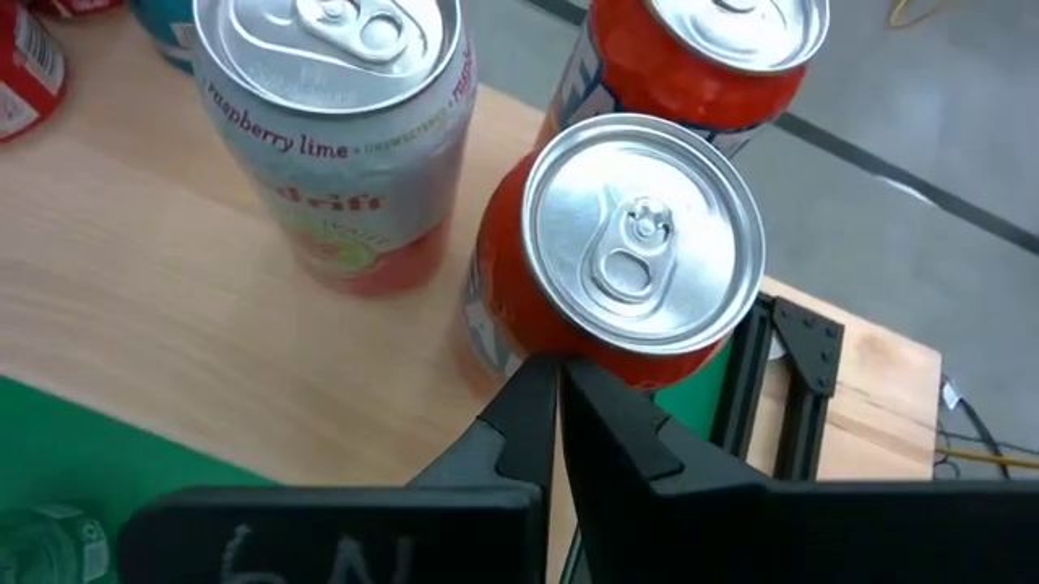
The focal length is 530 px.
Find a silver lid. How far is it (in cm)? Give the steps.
Pixel: (643, 232)
Opposite edges: (551, 143), (734, 327)
Apparent span = sqrt((734 - 551)^2 + (327 - 143)^2) = 260 px
Real span ≈ 5.3 cm
Depth = focal length * real span / apparent span = 530 * 5.3 / 260 = 10.8 cm
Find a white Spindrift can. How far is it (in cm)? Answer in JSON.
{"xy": [336, 78], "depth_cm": 10.5}
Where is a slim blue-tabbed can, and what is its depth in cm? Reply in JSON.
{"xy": [168, 30], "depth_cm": 20.0}
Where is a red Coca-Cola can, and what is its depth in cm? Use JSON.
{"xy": [34, 73], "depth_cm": 19.4}
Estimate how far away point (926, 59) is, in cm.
181.7
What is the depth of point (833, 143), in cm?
164.2
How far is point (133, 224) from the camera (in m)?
0.207
